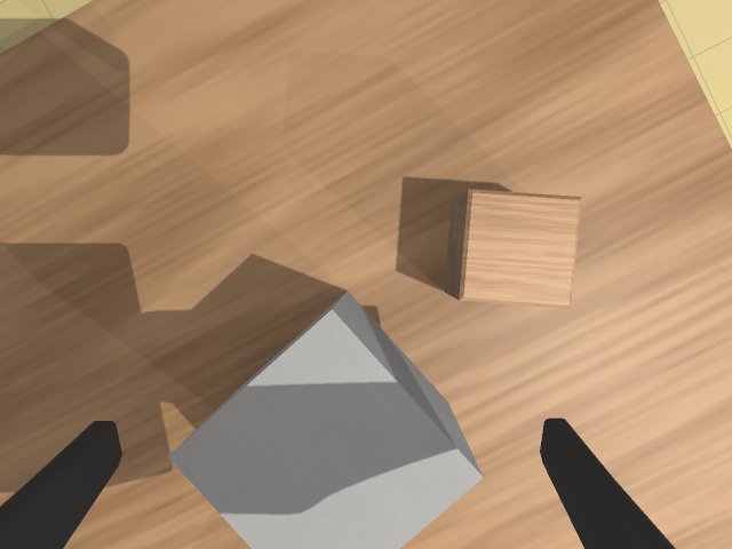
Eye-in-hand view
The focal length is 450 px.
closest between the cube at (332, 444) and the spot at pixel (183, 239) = the cube at (332, 444)
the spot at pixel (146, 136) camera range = 0.164 meters
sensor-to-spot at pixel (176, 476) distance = 0.169 meters
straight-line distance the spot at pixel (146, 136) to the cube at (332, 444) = 0.129 meters
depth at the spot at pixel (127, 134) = 0.164 meters
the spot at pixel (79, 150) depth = 0.165 meters
